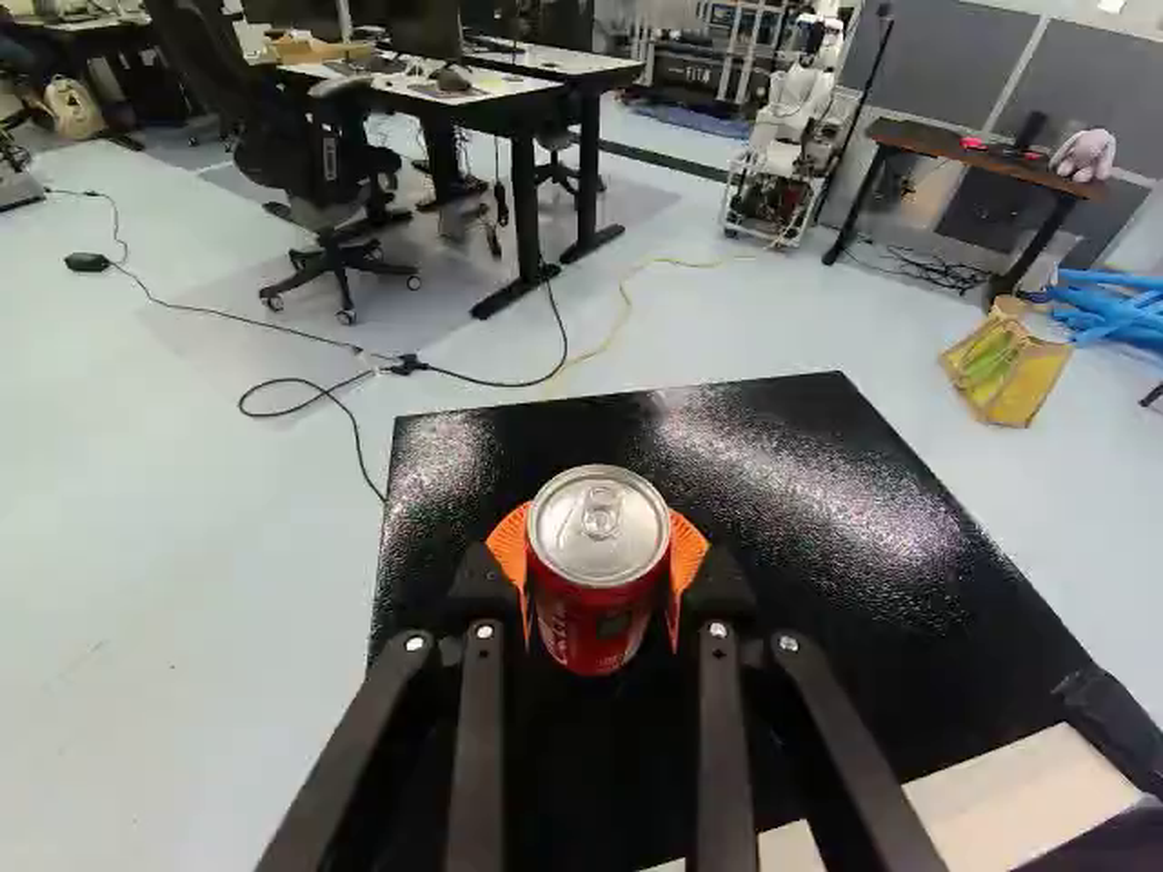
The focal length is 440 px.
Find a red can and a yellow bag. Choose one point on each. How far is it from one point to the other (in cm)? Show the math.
Red can: pixel (600, 518), depth ~ 17.6 cm
Yellow bag: pixel (1003, 367), depth ~ 164.7 cm
Difference across the image ~ 160.3 cm
Depth difference = 164.7 - 17.6 = 147.1 cm
Distance = sqrt(difference across the image**2 + depth difference**2) = sqrt(160.3**2 + 147.1**2) = 217.6 cm
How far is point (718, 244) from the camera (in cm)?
263.8
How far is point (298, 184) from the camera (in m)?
1.50
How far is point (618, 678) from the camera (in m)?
0.27
